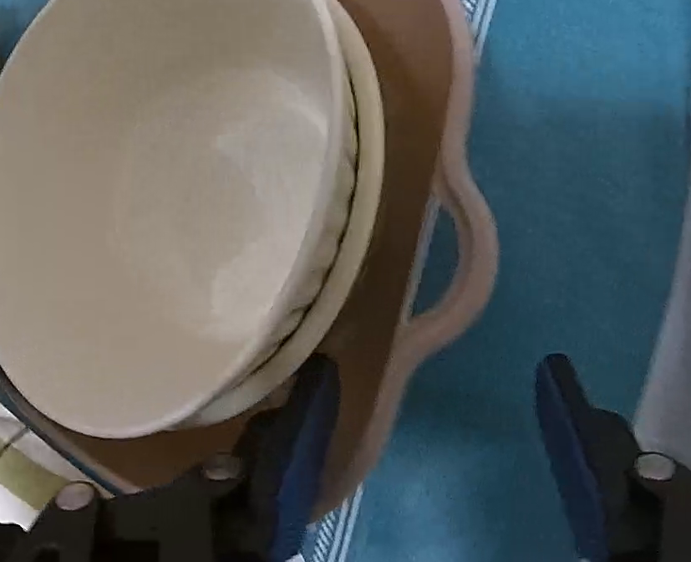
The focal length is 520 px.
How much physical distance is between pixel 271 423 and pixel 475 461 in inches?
2.41

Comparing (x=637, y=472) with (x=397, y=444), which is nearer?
(x=637, y=472)

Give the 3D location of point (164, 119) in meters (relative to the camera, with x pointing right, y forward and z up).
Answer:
(-0.058, 0.147, 0.048)

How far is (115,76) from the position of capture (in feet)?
0.468

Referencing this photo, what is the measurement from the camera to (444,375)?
130 millimetres

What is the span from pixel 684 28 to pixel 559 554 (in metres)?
0.153

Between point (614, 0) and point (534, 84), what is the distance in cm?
3.8

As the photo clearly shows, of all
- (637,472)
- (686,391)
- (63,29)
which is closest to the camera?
(637,472)

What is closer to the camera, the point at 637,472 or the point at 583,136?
the point at 637,472

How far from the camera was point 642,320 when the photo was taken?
0.370ft

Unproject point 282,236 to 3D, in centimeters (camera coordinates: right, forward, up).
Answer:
(-1.7, 13.9, 1.2)

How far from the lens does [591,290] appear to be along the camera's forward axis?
11.8 centimetres

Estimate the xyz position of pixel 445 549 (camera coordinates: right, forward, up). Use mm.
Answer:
(25, 127, -75)

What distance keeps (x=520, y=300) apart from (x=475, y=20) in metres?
0.082

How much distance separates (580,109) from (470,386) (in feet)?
0.261

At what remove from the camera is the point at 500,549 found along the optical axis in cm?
12.2

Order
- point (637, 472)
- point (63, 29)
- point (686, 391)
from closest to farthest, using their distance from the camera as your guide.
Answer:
point (637, 472) < point (686, 391) < point (63, 29)

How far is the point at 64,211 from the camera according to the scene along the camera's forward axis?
0.147m

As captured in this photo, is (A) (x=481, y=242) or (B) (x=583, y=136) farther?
(B) (x=583, y=136)

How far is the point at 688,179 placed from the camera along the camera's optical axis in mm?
109

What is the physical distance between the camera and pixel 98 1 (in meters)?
0.126

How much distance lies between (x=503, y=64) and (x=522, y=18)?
1.7cm

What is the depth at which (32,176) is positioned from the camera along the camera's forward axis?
142mm
